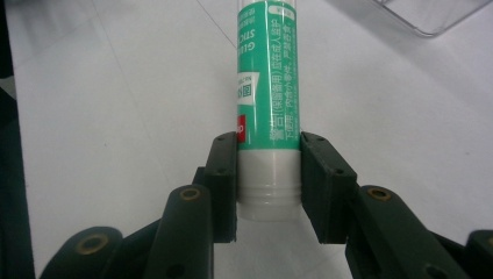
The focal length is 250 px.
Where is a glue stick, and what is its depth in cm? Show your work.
Pixel: (269, 154)
Opposite edges: (237, 110), (298, 110)
Size in pixels = 298 - 237 = 61 px
True size ≈ 2.2 cm
Distance = focal length * true size / size in pixels = 250 * 2.2 / 61 = 9.0 cm
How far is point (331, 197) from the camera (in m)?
0.071
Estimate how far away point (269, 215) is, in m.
0.083
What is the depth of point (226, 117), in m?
0.177
